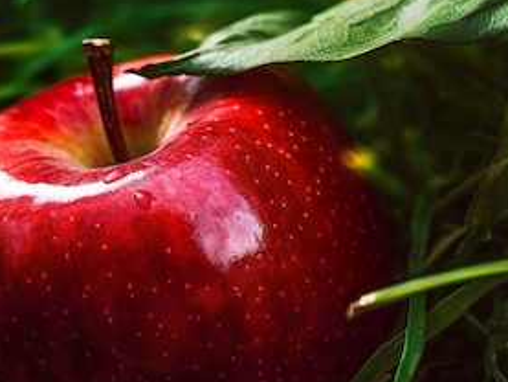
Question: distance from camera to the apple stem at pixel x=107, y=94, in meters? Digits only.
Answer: 0.294

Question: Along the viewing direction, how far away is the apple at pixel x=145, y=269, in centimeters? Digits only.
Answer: 26.8

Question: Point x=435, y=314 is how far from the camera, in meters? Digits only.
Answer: 0.273

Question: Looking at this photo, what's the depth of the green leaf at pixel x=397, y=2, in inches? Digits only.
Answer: 11.1

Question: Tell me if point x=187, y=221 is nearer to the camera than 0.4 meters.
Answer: Yes.

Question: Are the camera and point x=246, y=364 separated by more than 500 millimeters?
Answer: No.

